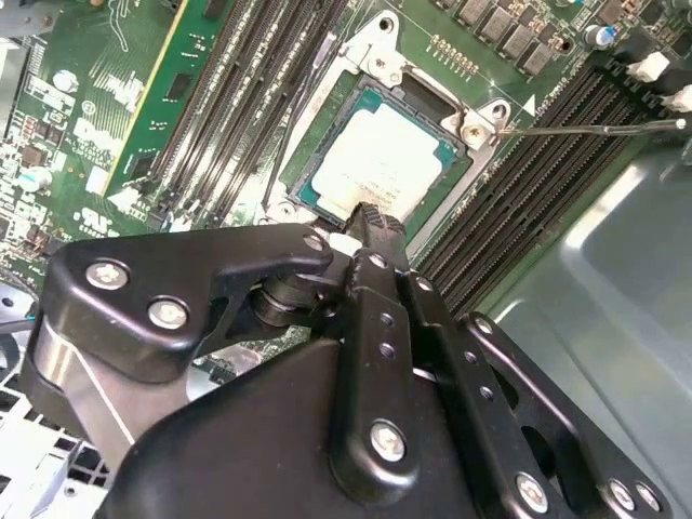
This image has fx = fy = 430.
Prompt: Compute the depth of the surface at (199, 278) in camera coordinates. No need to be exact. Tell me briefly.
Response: Roughly 8 cm from the viewpoint.

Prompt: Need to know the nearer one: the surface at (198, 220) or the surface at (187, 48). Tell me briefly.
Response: the surface at (187, 48)

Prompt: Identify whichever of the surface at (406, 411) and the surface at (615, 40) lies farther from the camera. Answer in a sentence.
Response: The surface at (615, 40) is farther.

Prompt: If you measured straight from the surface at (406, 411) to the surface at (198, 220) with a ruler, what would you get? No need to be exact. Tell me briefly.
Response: Best guess: 14 cm.

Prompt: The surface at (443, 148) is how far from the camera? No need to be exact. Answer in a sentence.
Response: I'd say 17 cm.

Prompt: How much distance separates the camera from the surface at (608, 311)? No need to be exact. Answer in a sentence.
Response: The surface at (608, 311) sits about 16 cm away.

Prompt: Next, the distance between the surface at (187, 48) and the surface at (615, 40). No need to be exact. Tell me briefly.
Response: Best guess: 16 cm.

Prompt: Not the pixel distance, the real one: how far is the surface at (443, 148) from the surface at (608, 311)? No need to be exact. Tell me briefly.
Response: Close to 9 cm.

